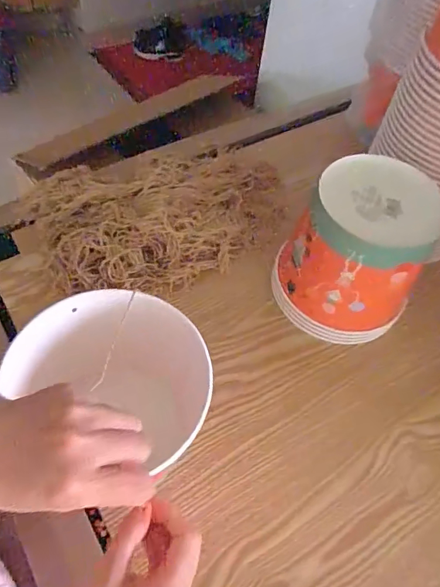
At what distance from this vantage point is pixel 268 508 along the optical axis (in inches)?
16.63

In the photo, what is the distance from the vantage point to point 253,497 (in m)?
0.426

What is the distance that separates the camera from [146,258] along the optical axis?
1.748ft

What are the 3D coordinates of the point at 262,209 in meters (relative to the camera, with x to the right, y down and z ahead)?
(0.060, -0.122, 0.640)

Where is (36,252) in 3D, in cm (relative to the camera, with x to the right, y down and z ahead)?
(-23.2, -5.2, 54.6)

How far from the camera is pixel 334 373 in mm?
508

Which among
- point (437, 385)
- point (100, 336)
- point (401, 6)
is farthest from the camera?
point (401, 6)

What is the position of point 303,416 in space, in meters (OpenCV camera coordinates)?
(0.089, 0.132, 0.478)

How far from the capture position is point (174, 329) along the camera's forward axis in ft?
1.238

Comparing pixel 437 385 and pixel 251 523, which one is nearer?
pixel 251 523

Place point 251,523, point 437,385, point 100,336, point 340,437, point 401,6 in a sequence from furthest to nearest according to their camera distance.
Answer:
1. point 401,6
2. point 437,385
3. point 340,437
4. point 251,523
5. point 100,336

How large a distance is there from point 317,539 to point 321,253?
27.7cm

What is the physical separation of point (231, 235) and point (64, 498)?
40.4 cm

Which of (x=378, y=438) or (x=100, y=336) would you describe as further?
(x=378, y=438)

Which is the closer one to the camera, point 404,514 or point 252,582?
point 252,582

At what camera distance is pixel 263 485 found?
434mm

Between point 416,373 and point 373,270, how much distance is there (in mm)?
162

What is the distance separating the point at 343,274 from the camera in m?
0.444

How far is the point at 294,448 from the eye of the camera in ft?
1.504

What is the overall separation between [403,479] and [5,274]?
0.506 m

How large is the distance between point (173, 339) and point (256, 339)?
6.77 inches

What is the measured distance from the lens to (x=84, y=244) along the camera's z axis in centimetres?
51.7

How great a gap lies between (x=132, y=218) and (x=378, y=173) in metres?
0.284
